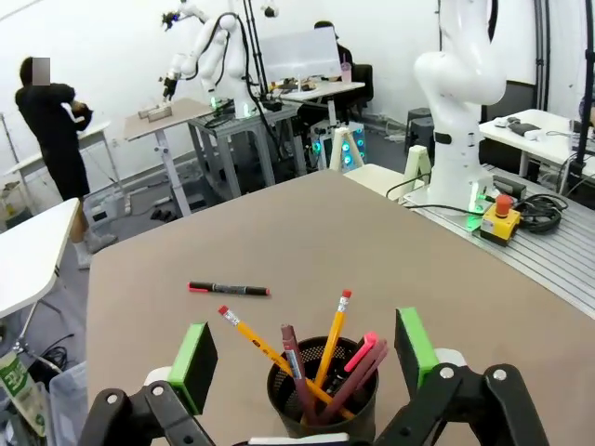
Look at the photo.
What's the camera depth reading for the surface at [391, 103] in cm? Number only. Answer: 341
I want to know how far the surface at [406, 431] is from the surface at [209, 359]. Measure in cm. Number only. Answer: 9
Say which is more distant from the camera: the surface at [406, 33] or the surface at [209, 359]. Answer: surface at [406, 33]
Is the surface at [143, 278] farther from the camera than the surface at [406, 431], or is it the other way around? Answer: surface at [143, 278]
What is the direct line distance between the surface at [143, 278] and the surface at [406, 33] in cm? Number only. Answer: 319
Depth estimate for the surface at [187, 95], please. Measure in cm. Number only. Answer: 348
